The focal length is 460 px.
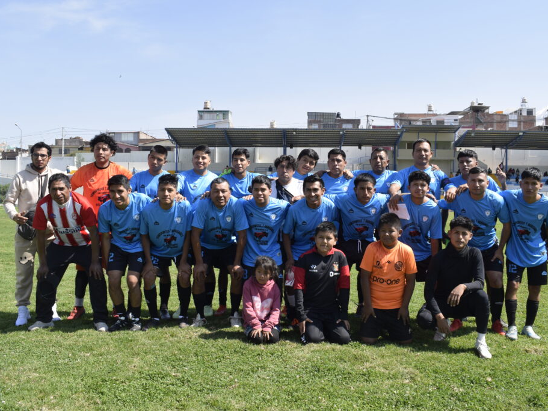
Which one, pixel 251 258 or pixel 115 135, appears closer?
pixel 251 258

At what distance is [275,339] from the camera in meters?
4.73

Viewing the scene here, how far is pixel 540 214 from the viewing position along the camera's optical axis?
5.16 m

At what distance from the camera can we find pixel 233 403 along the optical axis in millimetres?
3395

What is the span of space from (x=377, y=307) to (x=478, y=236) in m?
1.52

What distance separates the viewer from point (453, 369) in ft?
13.3

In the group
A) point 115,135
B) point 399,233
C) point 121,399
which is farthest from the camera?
point 115,135

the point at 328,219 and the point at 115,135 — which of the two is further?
the point at 115,135

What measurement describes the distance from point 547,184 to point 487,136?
5.99 m

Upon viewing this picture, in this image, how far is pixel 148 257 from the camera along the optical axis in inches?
214

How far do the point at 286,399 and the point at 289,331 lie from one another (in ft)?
5.72

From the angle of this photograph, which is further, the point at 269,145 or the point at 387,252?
the point at 269,145

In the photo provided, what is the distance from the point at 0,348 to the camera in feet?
14.8

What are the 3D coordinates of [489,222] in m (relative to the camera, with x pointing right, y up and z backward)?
(2.47, -0.19, -5.30)

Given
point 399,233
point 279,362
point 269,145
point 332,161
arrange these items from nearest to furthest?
point 279,362 → point 399,233 → point 332,161 → point 269,145

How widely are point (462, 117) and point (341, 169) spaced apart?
59947 millimetres

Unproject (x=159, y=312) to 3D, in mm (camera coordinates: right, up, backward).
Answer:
(-1465, -1365, -5925)

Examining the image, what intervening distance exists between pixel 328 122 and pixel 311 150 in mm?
57207

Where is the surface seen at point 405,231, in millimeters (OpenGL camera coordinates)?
(1562, -308, -5497)

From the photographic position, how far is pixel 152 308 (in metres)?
5.44

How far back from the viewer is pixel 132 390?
11.8 feet

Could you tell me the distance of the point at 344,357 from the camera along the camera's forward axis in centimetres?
432

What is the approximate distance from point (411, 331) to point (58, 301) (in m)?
4.88
